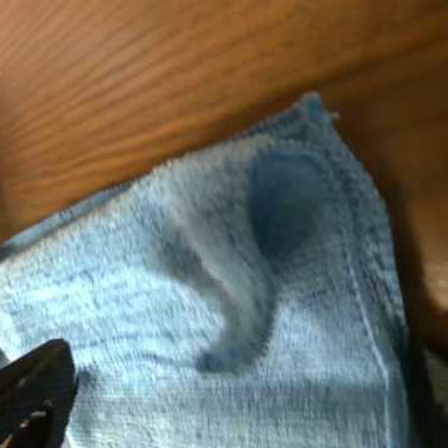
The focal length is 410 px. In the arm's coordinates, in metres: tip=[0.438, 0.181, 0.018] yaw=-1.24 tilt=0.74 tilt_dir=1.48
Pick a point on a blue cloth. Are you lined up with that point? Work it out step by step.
Blue cloth: at (215, 310)
Spot straight below the gripper: (281, 343)
Offset right in the picture ≈ -0.019 m
Offset up in the picture ≈ 0.007 m
Picture right, in the arm's axes = (cos(yaw), sin(yaw)) = (cos(-1.24), sin(-1.24)) = (0.325, -0.946)
Picture up, in the arm's axes = (-sin(yaw), cos(yaw)) = (0.946, 0.325)
Move = offset right × picture right + offset up × picture up = -0.019 × (0.325, -0.946) + 0.007 × (0.946, 0.325) = (0.000, 0.020) m
Target = tip + move = (0.438, 0.181) + (0.000, 0.020) = (0.438, 0.201) m
Distance to move = √(0.000² + 0.020²) = 0.02000 m
Lined up (within 0.02 m)? 0.02000 ≥ 0.02, so no
